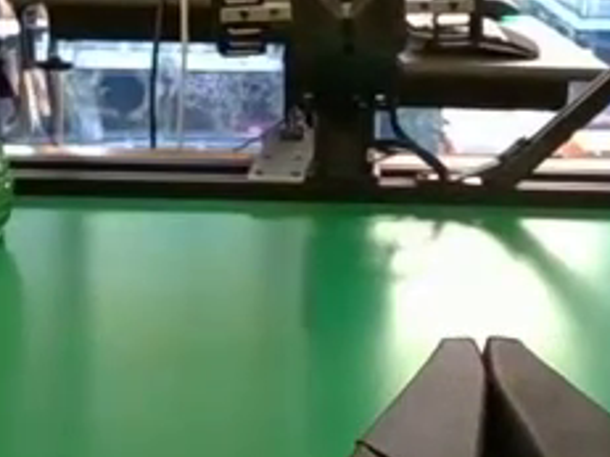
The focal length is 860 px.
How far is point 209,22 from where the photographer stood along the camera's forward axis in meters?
1.110

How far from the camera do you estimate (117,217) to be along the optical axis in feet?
2.364

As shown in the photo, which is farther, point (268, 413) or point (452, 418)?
point (268, 413)

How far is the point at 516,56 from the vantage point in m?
1.134

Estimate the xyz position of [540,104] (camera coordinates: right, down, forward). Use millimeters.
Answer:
(313, -165, 1105)

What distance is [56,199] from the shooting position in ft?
2.504

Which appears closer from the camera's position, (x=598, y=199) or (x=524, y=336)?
(x=524, y=336)

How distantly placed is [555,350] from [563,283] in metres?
0.104

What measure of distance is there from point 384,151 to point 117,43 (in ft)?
1.908

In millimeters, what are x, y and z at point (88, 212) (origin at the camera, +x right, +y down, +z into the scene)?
(-176, -13, 734)

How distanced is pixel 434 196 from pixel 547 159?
144 millimetres

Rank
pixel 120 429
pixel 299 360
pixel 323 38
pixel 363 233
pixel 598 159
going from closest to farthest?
pixel 120 429 < pixel 299 360 < pixel 323 38 < pixel 363 233 < pixel 598 159

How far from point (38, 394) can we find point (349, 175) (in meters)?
0.373

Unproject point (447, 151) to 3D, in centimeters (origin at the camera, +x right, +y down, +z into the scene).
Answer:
(14.5, -7.7, 85.0)

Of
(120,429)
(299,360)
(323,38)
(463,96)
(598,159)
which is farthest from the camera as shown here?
(463,96)

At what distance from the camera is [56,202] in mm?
756

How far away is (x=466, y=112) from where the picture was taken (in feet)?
3.658

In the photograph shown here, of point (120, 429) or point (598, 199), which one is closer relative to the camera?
point (120, 429)

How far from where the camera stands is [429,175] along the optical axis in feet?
2.527

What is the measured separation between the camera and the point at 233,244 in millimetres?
670

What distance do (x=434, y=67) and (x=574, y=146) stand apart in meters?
0.298

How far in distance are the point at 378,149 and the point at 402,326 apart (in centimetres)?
28.2

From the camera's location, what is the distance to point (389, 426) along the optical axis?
76 millimetres
